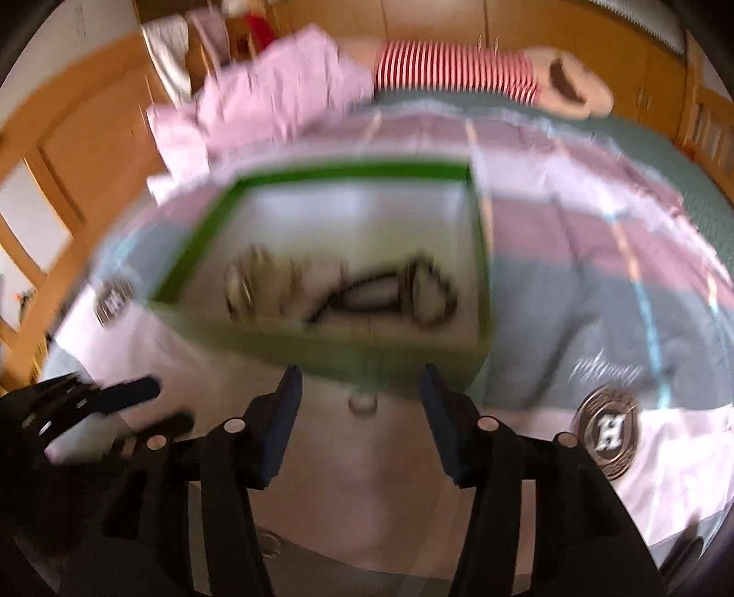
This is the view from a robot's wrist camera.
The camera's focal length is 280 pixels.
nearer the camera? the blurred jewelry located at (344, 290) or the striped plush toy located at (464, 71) The blurred jewelry
